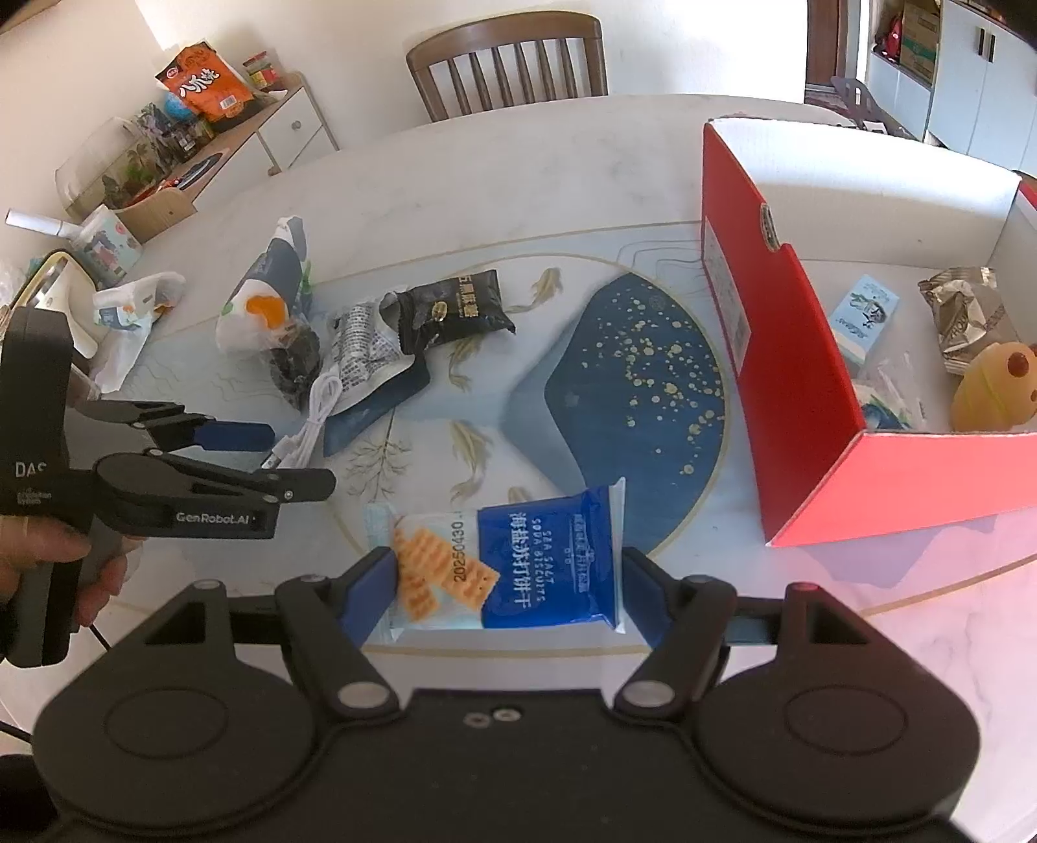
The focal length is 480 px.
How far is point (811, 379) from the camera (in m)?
0.144
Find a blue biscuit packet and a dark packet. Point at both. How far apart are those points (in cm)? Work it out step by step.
Blue biscuit packet: pixel (552, 554), depth ≈ 13.4 cm
Dark packet: pixel (455, 308), depth ≈ 28.6 cm
Gap across the image ≈ 12.2 cm
Depth gap = 28.6 − 13.4 = 15.2 cm
Total distance = √(gap across the image² + depth gap²) = √(12.2² + 15.2²) = 19.5 cm
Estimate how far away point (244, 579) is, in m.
0.257
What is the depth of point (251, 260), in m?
0.450
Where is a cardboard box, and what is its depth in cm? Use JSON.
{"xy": [804, 209], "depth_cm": 24.5}
